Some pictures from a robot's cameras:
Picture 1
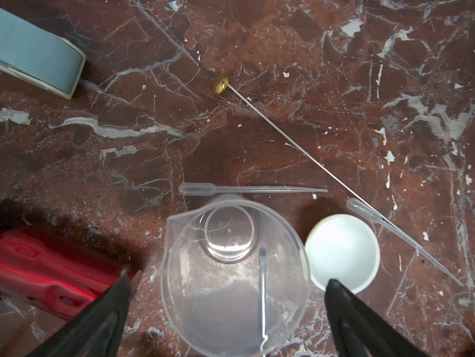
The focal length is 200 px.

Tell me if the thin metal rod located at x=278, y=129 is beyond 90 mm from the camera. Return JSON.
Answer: {"value": true}
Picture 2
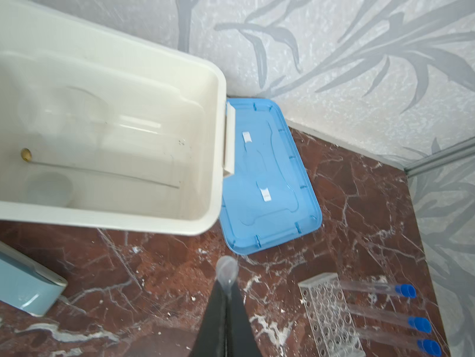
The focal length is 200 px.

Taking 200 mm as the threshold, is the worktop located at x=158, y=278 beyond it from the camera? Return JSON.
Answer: {"value": true}
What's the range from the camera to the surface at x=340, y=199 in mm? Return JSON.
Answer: {"value_mm": 540}
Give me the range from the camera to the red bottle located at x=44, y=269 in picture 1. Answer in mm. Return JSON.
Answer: {"value_mm": 144}
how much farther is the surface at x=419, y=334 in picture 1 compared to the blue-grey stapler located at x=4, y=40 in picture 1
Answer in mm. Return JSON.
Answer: {"value_mm": 77}
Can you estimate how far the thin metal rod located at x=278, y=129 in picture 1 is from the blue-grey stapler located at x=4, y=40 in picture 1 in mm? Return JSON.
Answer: {"value_mm": 220}
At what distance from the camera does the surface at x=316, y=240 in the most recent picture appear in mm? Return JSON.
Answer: {"value_mm": 469}
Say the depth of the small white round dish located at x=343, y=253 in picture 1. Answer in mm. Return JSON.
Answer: {"value_mm": 190}
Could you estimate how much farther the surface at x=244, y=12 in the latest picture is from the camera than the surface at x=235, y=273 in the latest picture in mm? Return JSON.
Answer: {"value_mm": 286}
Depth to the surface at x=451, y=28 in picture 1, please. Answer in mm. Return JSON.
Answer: {"value_mm": 210}
